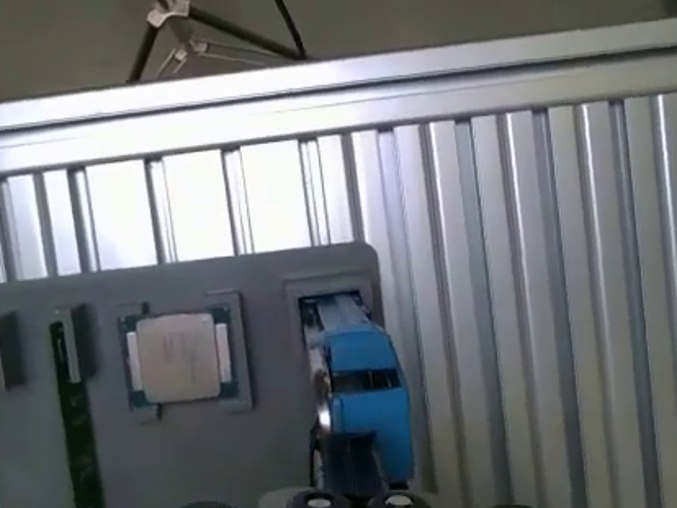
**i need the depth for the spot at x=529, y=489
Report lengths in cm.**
about 34.4 centimetres

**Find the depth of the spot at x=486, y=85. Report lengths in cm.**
about 33.5 centimetres

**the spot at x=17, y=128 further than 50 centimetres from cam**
no

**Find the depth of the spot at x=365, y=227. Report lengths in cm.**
about 33.0 centimetres

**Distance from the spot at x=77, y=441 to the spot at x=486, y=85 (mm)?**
about 270 millimetres

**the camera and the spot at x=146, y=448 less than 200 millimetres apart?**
no

